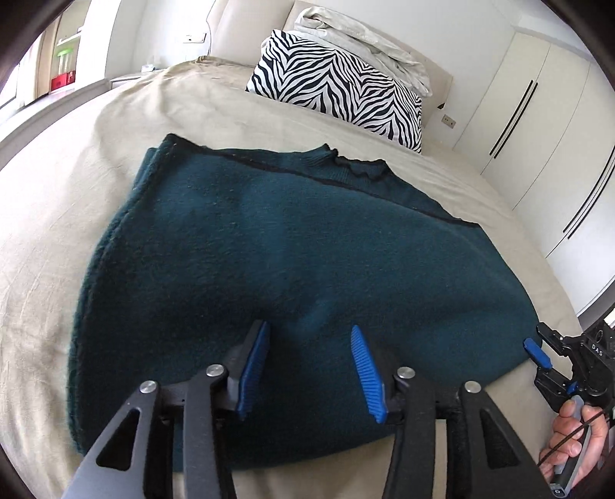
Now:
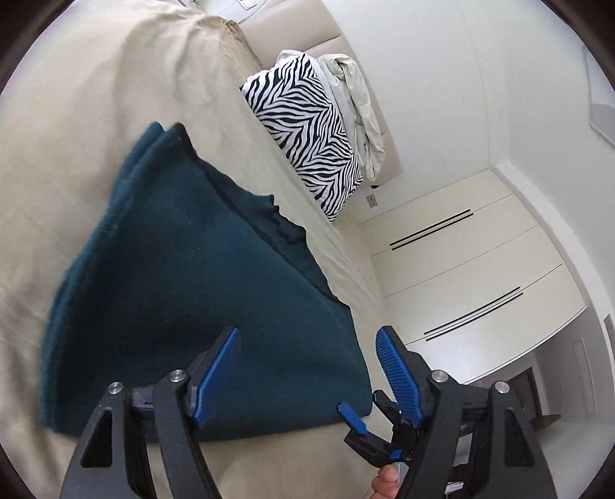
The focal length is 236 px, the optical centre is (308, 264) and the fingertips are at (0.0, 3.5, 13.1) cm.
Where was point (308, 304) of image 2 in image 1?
[422, 235]
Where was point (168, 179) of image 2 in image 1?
[176, 180]
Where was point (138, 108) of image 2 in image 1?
[135, 152]
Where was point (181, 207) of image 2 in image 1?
[200, 196]
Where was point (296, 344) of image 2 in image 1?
[420, 285]
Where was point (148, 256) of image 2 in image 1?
[164, 253]
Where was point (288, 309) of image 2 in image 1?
[394, 245]
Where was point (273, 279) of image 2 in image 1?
[359, 218]
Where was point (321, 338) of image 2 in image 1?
[455, 268]
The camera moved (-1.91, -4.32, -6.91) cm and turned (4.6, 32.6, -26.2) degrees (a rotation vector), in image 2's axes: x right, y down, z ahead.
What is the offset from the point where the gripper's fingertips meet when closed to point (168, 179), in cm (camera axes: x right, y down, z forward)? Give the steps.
Match in image 1: (176, 180)
Lens distortion: large, but it has little effect on this depth
Without the rotation = (176, 180) rotated by (-4.6, -32.6, 26.2) degrees = (4, 34)
Shift in x = 4 − 168 = -164 px
Pixels from centre = 4 − 308 = -304 px
Depth = (focal length × move right − pixels from centre × move ahead) ÷ shift = (236 × (-1.91) − (-304) × (-6.91)) ÷ (-164) = (-450.76 − 2100.64) ÷ (-164) = -2551.4 ÷ (-164) = 15.6 cm
Right of the camera ≈ -11.2 cm
Down from the camera ≈ -6.8 cm
From the fingertips = (right, down, depth) − fingertips = (-11.2, -6.8, 15.6) − (0.0, 3.5, 13.1) = (-11.2, -10.3, 2.5) cm
If I closed now, would that point be between the fingertips? no
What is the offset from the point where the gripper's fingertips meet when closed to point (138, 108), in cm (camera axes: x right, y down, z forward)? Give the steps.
Match in image 1: (135, 152)
Lens distortion: large, but it has little effect on this depth
Without the rotation = (135, 152) rotated by (-4.6, -32.6, 26.2) degrees = (-64, -68)
Shift in x = -64 − 138 = -202 px
Pixels from centre = -64 − 308 = -372 px
Depth = (focal length × move right − pixels from centre × move ahead) ÷ shift = (236 × (-1.91) − (-372) × (-6.91)) ÷ (-202) = (-450.76 − 2570.52) ÷ (-202) = -3021.28 ÷ (-202) = 15.0 cm
Right of the camera ≈ -17.0 cm
Down from the camera ≈ -15.8 cm
From the fingertips = (right, down, depth) − fingertips = (-17.0, -15.8, 15.0) − (0.0, 3.5, 13.1) = (-17.0, -19.3, 1.9) cm
If I closed now, would that point be between the fingertips? no
